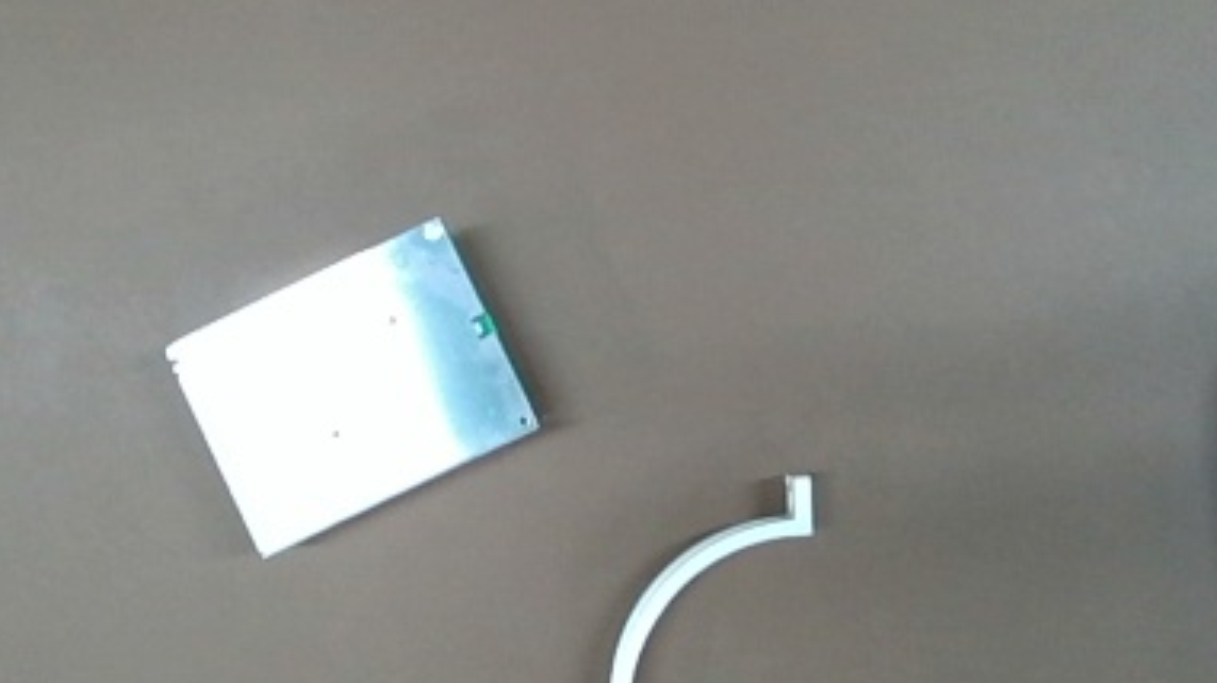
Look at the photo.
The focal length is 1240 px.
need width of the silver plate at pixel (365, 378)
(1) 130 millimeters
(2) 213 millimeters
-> 1
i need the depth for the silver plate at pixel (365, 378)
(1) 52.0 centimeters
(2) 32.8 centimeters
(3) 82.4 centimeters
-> 1
